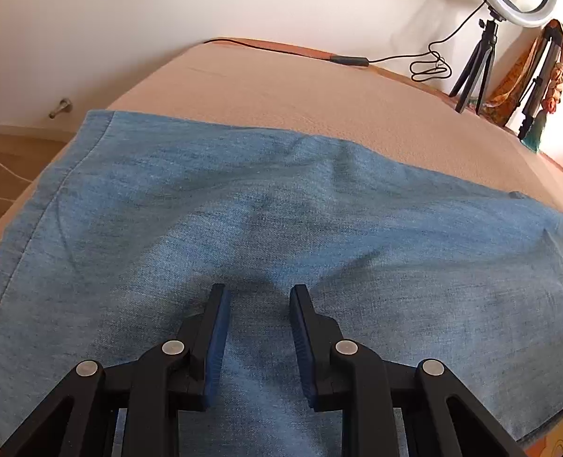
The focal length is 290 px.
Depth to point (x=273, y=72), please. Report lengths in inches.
About 13.4in.
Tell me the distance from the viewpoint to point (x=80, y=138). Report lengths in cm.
About 17.1cm.
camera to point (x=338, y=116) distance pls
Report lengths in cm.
About 27.6cm.
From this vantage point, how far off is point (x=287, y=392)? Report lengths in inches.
About 4.0in.
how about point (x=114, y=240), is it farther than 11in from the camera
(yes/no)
No.
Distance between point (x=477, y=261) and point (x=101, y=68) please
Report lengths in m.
About 0.808m.
